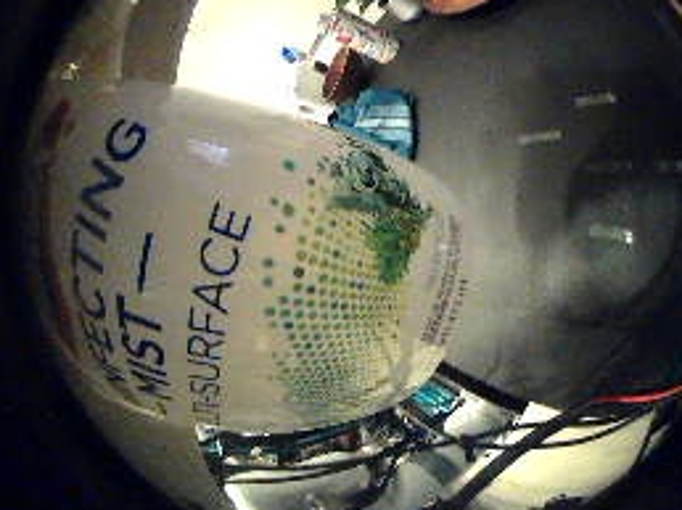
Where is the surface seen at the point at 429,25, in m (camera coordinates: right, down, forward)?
(0.158, -0.462, 0.197)

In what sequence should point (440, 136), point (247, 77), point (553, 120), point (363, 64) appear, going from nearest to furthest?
point (553, 120) → point (440, 136) → point (363, 64) → point (247, 77)

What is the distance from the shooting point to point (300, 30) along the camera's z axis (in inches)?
19.29

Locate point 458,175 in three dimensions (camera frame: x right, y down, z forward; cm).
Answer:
(16.3, -10.6, 22.8)

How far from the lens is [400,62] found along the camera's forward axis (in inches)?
11.55

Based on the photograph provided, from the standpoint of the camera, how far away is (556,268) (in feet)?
0.428

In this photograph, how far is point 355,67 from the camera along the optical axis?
39.0 centimetres

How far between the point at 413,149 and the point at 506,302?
0.283 m

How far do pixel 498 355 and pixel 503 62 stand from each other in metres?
0.397

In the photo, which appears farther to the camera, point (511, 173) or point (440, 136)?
point (440, 136)

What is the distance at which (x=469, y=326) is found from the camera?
9.37 inches

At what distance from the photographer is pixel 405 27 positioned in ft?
0.837

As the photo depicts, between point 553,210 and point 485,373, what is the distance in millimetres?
231

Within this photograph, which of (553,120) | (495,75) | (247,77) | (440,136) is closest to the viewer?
(553,120)

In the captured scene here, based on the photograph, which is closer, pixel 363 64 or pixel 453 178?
pixel 453 178

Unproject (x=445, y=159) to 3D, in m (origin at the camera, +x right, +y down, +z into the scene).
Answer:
(0.154, -0.138, 0.244)

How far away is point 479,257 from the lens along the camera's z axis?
217 mm

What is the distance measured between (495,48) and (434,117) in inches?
5.96

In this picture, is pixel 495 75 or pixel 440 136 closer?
pixel 495 75

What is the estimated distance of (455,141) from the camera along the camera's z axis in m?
0.221

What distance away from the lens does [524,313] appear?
0.167 m

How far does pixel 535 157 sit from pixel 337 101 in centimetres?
52.0

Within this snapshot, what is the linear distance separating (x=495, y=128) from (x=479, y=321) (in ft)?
0.840
